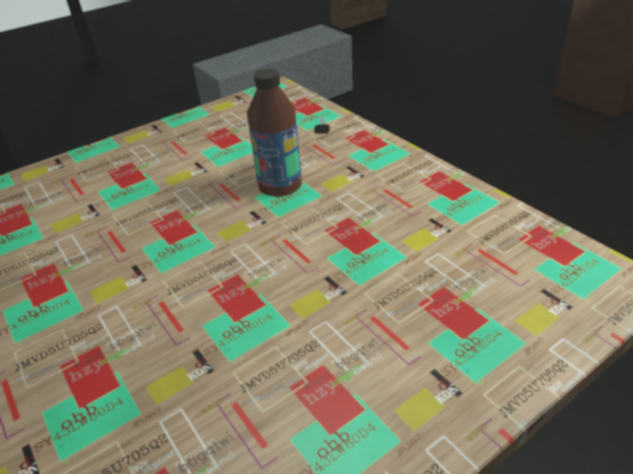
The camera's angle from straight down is 51 deg.
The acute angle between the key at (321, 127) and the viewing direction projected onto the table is 6 deg.
